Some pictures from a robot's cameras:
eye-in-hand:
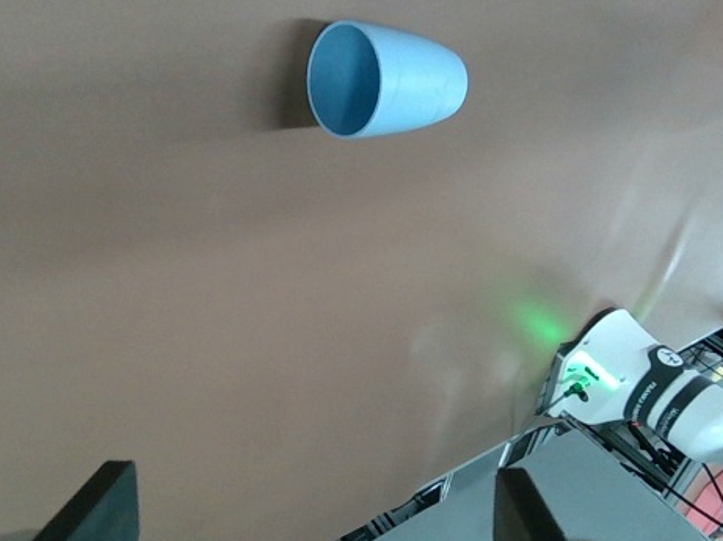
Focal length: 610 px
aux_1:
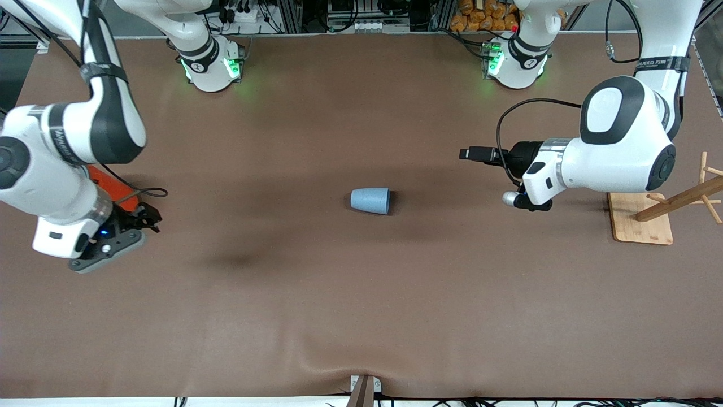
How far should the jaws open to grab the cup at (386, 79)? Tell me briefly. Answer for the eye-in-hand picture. roughly 70 millimetres
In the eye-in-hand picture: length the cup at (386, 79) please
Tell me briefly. It's about 123 millimetres long.
